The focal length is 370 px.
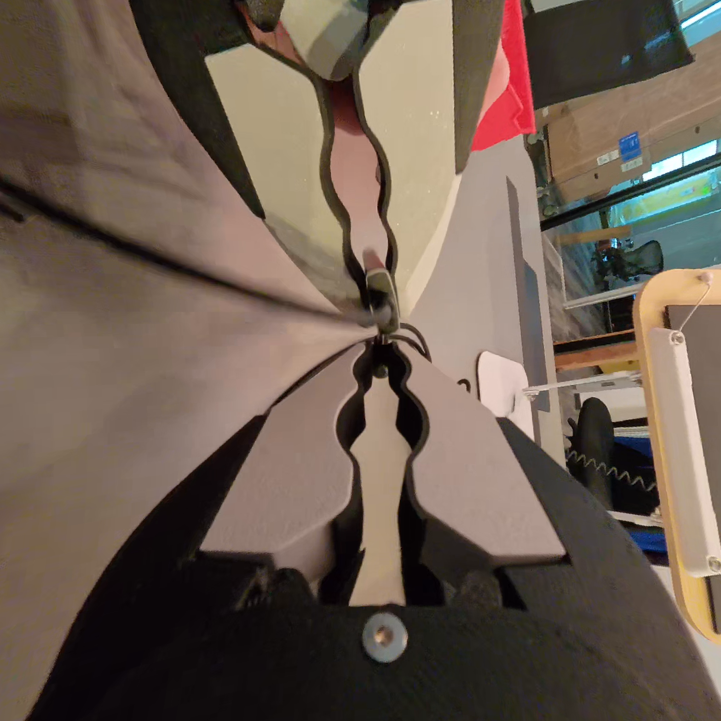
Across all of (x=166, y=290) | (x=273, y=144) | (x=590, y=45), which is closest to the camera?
(x=273, y=144)

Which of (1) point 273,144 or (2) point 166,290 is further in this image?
(2) point 166,290

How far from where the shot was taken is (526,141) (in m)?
3.702

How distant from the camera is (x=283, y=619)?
0.050 m

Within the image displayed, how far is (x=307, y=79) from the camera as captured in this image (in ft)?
0.349

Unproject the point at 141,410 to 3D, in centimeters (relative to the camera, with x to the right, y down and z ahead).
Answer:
(-9.0, 2.2, 15.8)

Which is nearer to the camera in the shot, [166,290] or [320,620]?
[320,620]

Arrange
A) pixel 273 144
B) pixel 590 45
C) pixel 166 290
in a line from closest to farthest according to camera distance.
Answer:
pixel 273 144 → pixel 166 290 → pixel 590 45

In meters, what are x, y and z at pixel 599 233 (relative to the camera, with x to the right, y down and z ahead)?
(2.544, -1.318, 3.853)

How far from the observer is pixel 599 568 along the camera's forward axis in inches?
2.26

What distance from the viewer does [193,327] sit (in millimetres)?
181

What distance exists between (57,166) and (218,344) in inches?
3.45

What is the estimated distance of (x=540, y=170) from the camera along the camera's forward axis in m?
3.768

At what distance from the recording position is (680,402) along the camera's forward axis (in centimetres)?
30.2

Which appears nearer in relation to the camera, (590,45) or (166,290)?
(166,290)

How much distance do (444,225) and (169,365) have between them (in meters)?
0.130

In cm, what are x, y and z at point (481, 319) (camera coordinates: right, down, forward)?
(14.9, -4.7, 44.5)

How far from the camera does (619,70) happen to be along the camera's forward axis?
93.6 centimetres

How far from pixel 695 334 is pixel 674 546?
0.632 ft

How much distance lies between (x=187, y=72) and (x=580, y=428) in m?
1.862

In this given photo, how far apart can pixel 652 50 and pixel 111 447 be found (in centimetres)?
138.8

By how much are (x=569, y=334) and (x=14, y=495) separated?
4.511m

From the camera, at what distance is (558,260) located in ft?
13.351
